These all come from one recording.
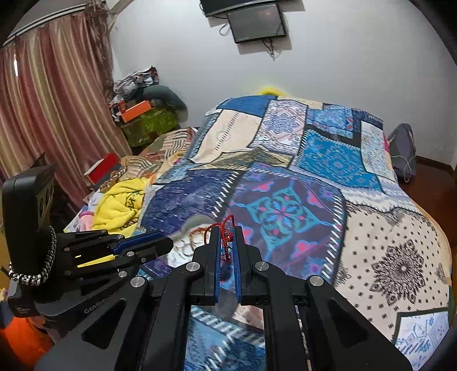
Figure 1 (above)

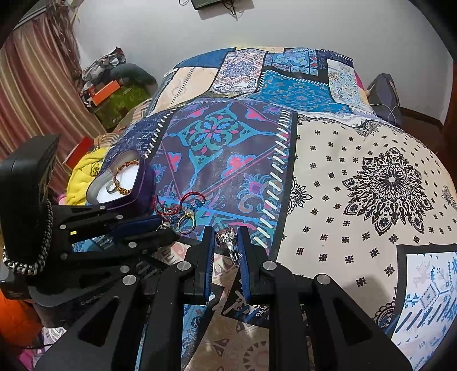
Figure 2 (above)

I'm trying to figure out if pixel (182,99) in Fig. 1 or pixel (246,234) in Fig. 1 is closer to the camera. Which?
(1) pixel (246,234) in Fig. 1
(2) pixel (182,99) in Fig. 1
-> 1
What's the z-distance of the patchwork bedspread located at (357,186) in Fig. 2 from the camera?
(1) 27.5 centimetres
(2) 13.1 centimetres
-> 2
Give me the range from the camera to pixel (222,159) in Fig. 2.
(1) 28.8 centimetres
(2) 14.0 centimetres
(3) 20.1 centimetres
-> 3
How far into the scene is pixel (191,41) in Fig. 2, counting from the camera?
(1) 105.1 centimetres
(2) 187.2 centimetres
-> 1
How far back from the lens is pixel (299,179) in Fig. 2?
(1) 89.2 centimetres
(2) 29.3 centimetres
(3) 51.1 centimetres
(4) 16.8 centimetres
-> 4
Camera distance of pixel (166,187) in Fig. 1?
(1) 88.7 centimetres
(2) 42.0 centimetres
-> 2
